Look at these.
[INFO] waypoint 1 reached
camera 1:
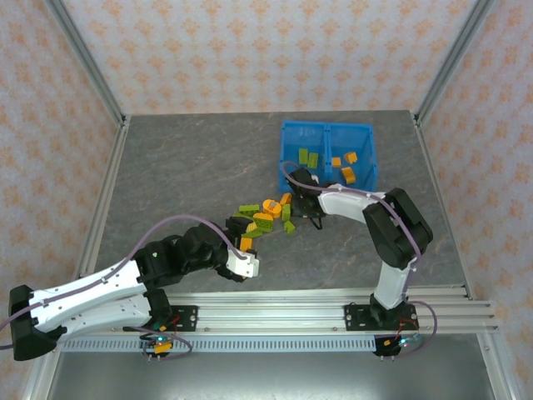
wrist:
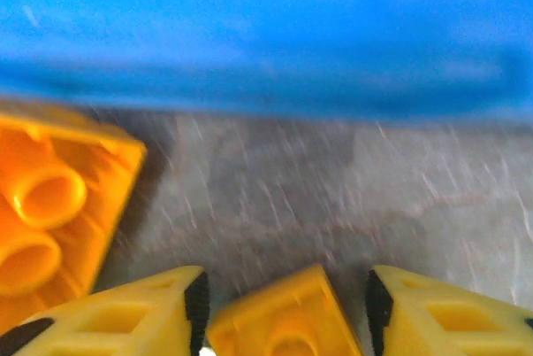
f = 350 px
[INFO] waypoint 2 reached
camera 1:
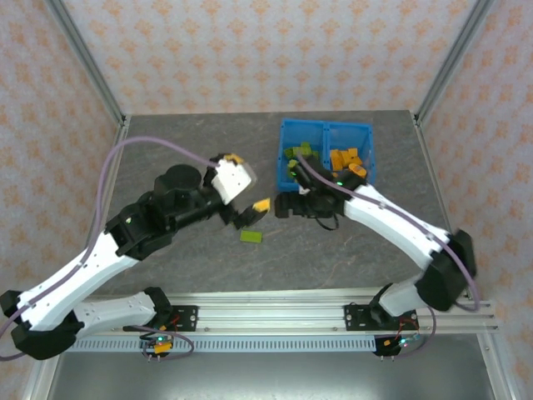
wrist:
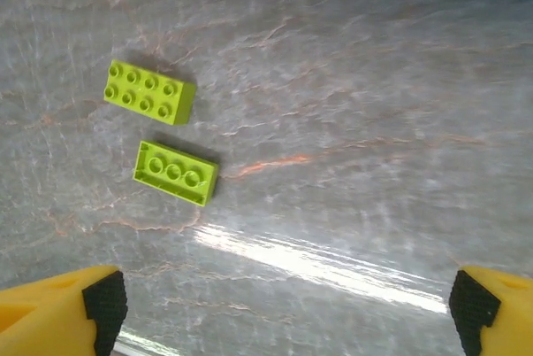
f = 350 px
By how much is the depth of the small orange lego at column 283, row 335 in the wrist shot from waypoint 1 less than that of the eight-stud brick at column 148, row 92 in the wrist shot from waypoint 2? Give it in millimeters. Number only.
170
